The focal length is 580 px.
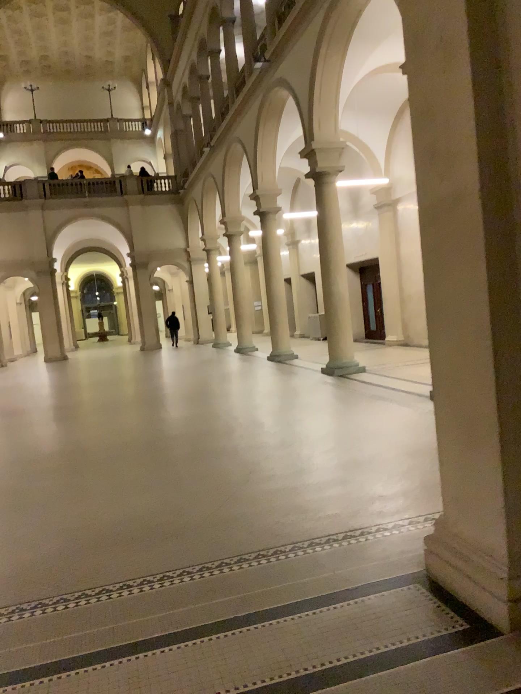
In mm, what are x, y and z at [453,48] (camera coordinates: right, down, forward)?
(907, -1361, 2699)

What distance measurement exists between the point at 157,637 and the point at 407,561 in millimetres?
1495

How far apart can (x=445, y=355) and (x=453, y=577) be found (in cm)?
116

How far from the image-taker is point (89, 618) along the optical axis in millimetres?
3158

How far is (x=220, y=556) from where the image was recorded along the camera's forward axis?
3787 mm

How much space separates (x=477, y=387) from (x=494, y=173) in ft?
3.32

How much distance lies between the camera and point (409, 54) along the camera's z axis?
312cm

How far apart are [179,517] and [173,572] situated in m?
0.90

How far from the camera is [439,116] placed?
2852mm

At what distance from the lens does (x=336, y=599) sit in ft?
10.1

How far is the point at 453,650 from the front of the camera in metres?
2.58

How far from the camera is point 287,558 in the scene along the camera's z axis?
365 centimetres

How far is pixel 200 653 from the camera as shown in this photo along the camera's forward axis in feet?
8.96

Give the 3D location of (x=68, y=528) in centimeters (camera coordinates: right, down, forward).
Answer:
(-149, 148, 450)

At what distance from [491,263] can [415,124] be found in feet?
3.02

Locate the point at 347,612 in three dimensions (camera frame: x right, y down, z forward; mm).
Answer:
(450, 1399, 2949)

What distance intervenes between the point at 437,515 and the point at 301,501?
124 centimetres

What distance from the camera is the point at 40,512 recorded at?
4.87 metres
